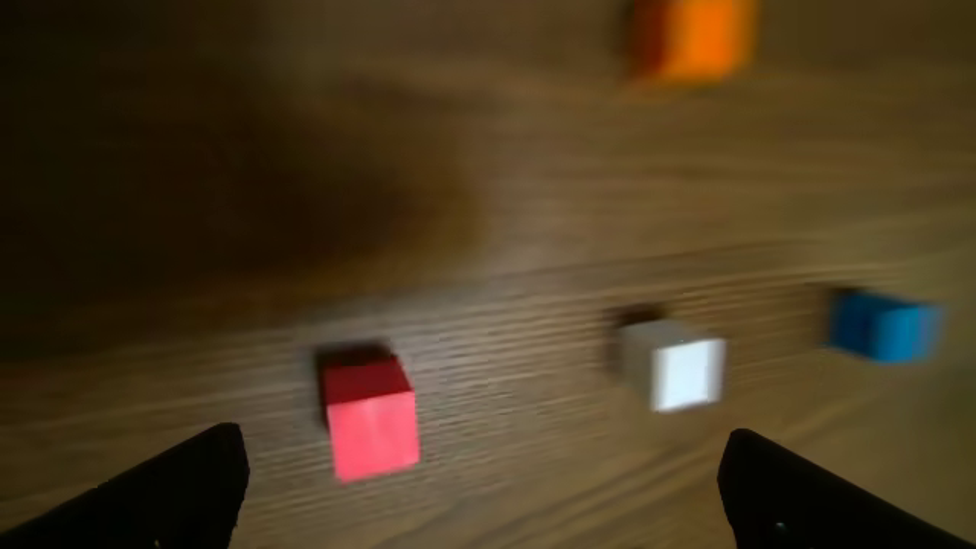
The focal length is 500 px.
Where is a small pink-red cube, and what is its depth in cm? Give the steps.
Pixel: (369, 415)
Endpoints: (363, 364), (379, 473)
Span in pixels = √((379 - 363)² + (473 - 364)²) = 110 px
Physical span ≈ 3.4 cm
Depth = focal length · physical span / span in pixels = 500 · 3.4 / 110 = 15.5 cm
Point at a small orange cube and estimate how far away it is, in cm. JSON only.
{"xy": [694, 35], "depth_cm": 15.4}
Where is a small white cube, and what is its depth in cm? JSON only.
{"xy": [673, 363], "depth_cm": 17.6}
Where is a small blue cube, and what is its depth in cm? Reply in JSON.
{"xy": [882, 324], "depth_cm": 22.0}
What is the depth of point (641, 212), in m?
0.188
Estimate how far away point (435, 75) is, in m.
0.156
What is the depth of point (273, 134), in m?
0.144
